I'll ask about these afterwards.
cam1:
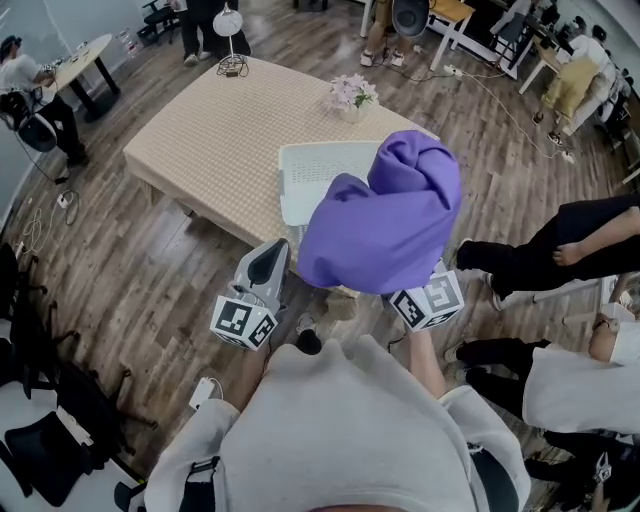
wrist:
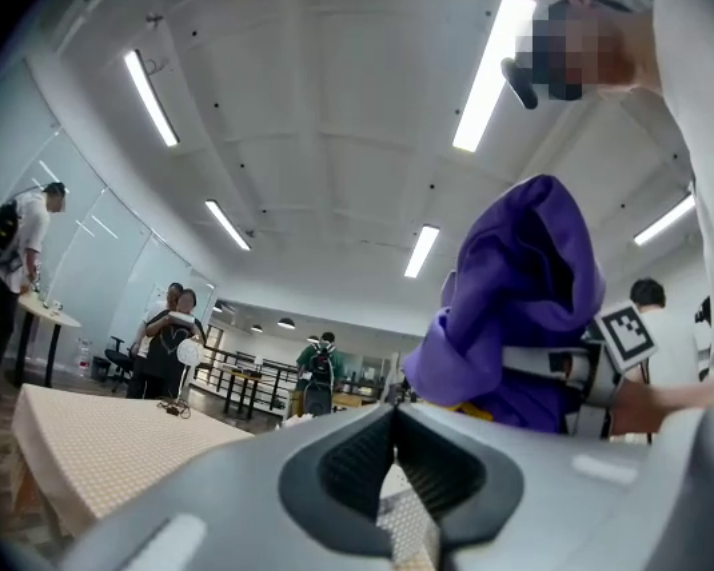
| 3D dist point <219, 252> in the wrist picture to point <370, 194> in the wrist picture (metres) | 3.50 |
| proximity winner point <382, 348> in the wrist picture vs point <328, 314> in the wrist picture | point <328, 314> in the wrist picture |
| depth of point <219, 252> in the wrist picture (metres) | 4.15 |
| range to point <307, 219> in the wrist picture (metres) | 3.82 |
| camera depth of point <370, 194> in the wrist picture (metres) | 3.02 |
